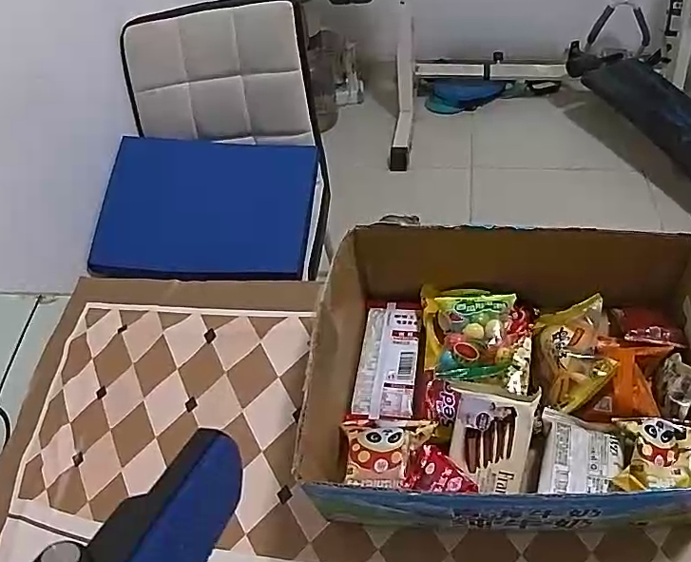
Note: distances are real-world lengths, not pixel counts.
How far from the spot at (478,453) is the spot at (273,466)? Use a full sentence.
As the crow flies, the spot at (273,466) to the spot at (478,453) is 7.6 in.

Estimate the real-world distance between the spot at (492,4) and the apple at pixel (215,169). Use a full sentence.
This image doesn't seem to have an apple in it.

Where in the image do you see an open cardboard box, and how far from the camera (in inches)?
(515,260), 21.0 in

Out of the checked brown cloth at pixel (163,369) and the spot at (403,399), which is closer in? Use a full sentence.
Measured from the camera, the closer of the checked brown cloth at pixel (163,369) and the spot at (403,399) is the spot at (403,399).

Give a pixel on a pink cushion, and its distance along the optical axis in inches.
I don't see the pink cushion anywhere in the frame.

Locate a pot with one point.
I don't see the pot anywhere in the frame.

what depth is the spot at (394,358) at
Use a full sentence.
The range from the camera to the spot at (394,358) is 21.8 in.

